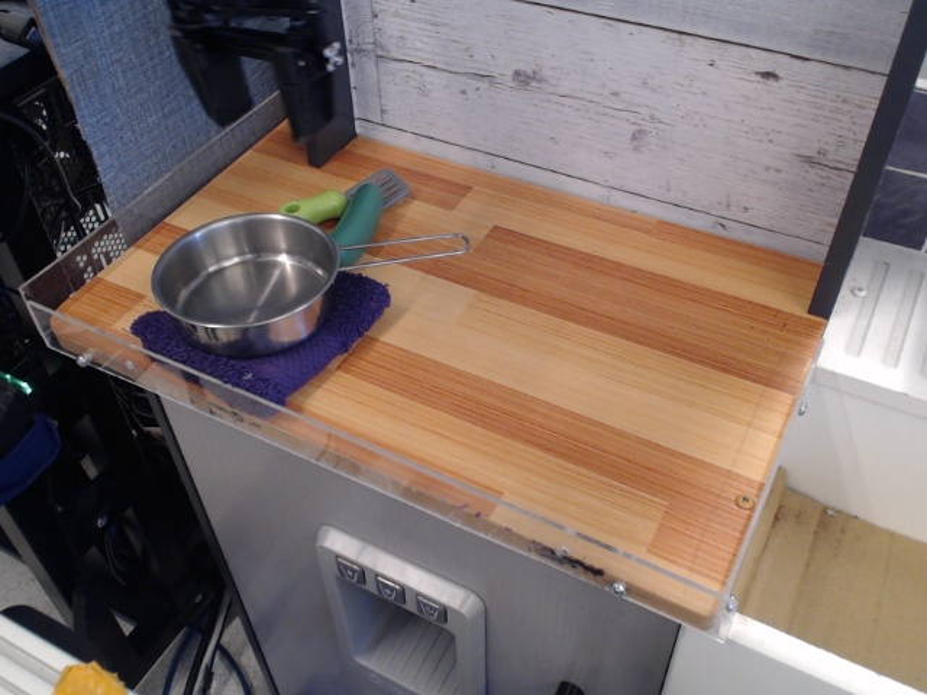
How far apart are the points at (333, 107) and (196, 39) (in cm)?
7.4
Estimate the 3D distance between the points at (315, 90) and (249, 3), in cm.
4.9
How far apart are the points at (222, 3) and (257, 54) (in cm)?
2.8
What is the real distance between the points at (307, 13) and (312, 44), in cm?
2.0
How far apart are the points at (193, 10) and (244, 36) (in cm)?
3.6
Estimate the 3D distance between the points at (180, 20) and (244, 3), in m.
0.05
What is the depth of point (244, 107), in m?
0.47
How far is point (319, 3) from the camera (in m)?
0.39
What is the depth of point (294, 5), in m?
0.40
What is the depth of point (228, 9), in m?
0.40
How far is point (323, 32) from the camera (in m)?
0.40
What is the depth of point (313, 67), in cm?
40.9
